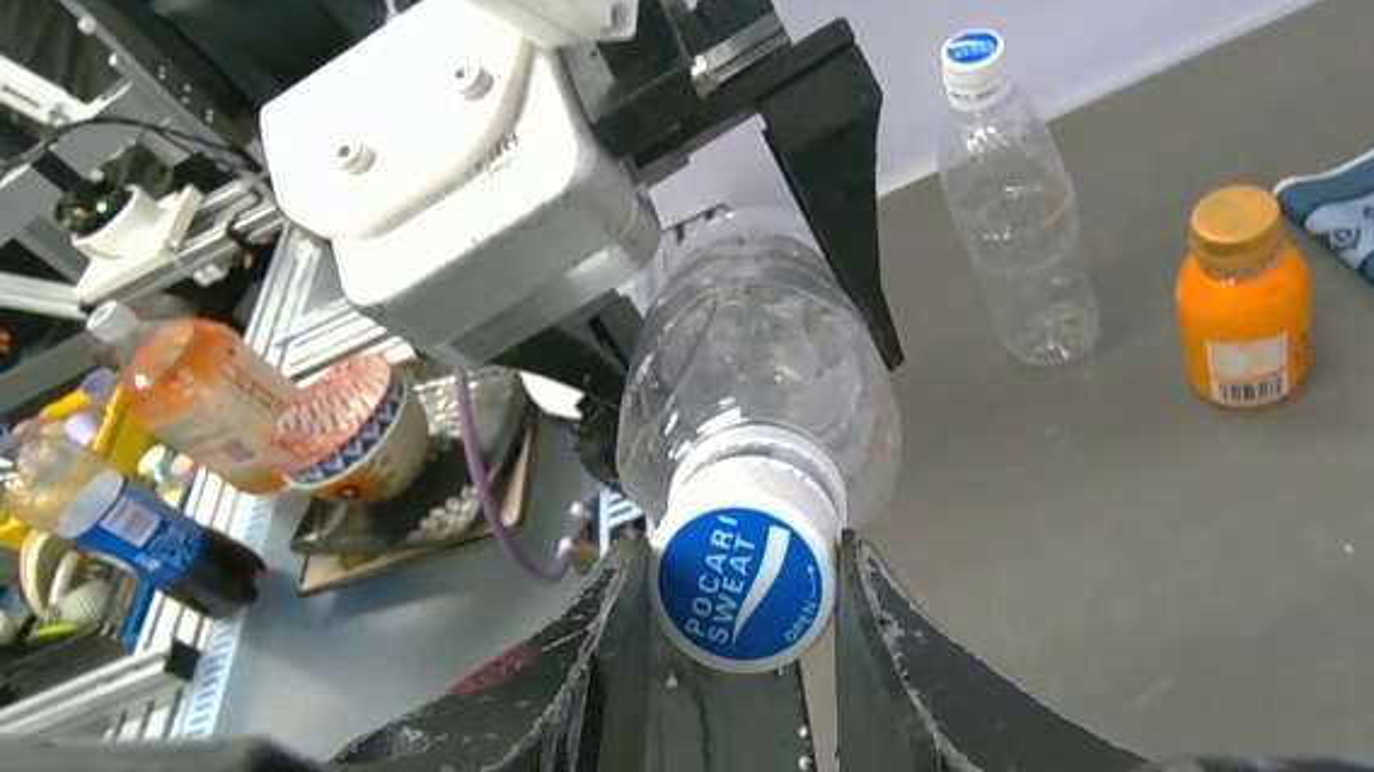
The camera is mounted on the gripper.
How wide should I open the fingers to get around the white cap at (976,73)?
30 mm
